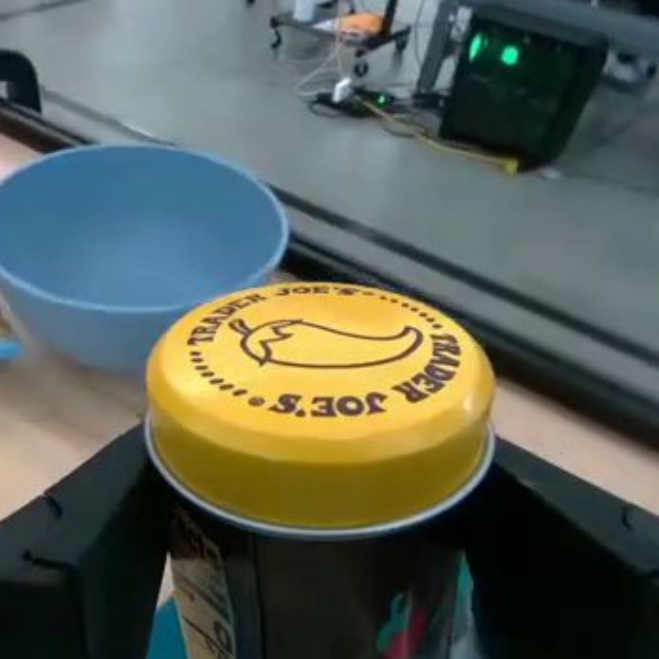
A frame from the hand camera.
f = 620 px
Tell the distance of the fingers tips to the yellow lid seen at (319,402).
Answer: About 3.7 cm straight-line.
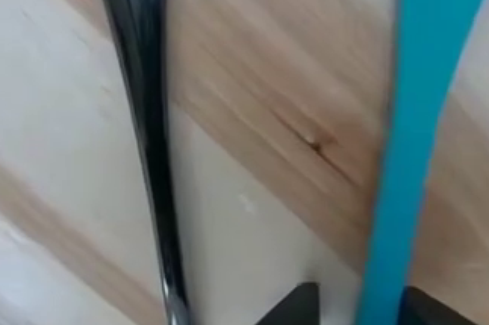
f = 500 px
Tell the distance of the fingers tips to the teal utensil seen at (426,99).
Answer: About 4.6 cm straight-line.
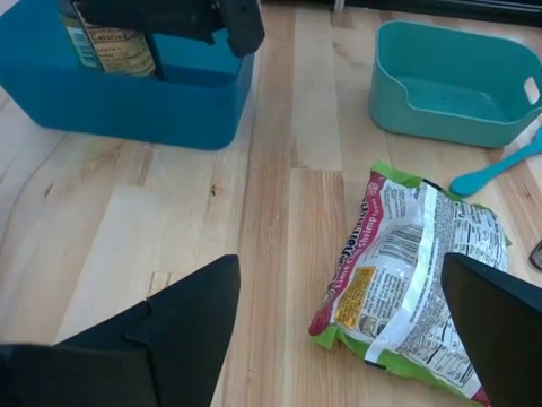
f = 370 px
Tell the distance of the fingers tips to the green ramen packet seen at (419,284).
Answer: About 10.9 cm straight-line.
